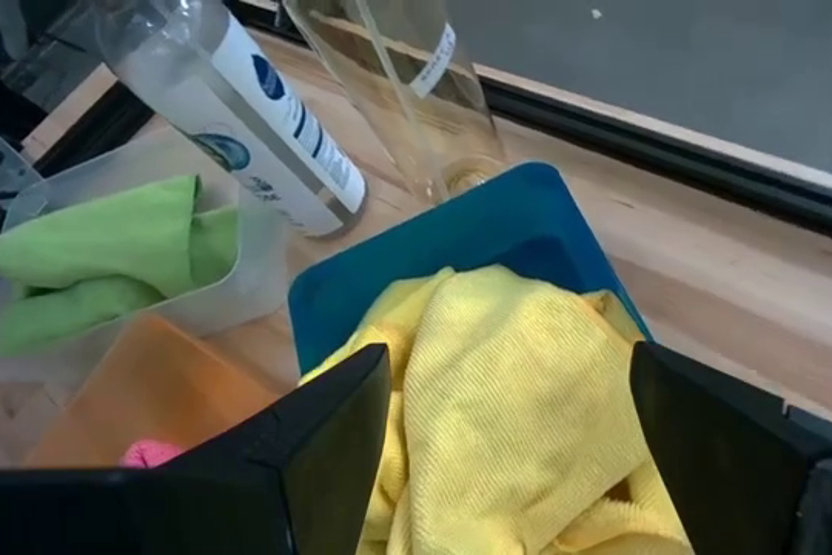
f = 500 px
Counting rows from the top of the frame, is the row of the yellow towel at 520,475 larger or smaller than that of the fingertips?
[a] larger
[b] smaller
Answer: [a]
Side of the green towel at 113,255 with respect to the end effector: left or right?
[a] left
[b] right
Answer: [a]
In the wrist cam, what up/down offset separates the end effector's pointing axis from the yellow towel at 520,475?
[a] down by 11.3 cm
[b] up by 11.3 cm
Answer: [a]
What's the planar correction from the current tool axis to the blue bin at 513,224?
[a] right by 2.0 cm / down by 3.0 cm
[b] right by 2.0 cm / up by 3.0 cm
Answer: [a]
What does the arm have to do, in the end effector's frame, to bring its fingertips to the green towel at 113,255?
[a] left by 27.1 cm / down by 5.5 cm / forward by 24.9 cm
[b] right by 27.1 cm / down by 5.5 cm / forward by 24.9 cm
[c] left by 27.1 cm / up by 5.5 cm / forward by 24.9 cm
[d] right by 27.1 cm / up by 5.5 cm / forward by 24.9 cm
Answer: [a]
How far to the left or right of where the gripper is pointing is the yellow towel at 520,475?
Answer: right by 1.3 cm
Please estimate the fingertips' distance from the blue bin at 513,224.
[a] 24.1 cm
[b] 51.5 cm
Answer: [a]
